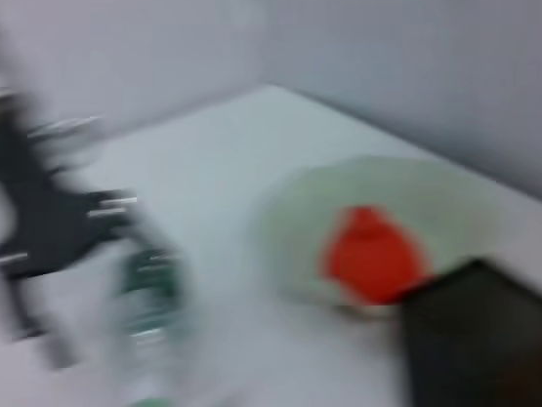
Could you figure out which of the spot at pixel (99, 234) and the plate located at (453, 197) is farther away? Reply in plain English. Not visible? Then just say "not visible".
Of the spot at pixel (99, 234) and the plate located at (453, 197), the one sitting further away is the plate located at (453, 197).
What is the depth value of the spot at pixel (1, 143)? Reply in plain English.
From the lens, the spot at pixel (1, 143) is about 394 millimeters away.
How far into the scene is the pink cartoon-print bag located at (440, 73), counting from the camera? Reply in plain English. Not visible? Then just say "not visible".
not visible
